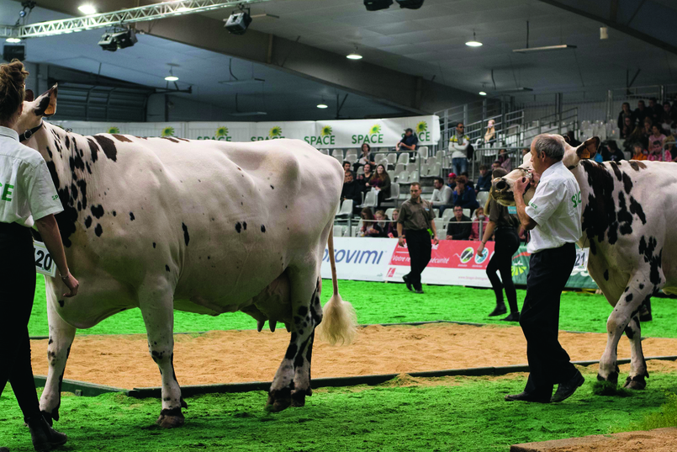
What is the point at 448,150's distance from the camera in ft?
104

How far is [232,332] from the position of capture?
11.3m

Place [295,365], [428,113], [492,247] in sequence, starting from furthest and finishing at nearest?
[428,113], [492,247], [295,365]

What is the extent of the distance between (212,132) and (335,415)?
2904cm

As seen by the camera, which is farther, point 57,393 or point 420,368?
point 420,368

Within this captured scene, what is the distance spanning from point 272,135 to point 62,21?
8309 millimetres

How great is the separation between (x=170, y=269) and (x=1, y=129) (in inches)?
61.7

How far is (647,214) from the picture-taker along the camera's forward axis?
7.61 m

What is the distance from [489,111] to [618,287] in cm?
3192

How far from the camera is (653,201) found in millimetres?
7686

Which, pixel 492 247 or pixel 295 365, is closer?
pixel 295 365

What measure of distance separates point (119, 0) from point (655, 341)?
20.6 meters

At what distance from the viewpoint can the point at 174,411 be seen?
5816mm

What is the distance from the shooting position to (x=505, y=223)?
13.7 meters

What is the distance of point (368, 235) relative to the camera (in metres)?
23.4

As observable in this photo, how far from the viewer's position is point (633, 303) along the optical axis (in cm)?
734

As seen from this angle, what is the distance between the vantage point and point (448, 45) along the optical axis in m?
31.1

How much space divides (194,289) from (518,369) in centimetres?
323

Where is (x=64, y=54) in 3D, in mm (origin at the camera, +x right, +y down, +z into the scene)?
(-10763, -6732, 35874)

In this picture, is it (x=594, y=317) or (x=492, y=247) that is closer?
(x=594, y=317)

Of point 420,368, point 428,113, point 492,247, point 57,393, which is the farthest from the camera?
point 428,113

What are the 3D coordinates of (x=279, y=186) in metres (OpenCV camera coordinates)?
(-0.44, -0.30, 6.93)

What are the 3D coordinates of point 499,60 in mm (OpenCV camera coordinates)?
(5744, -5927, 32927)
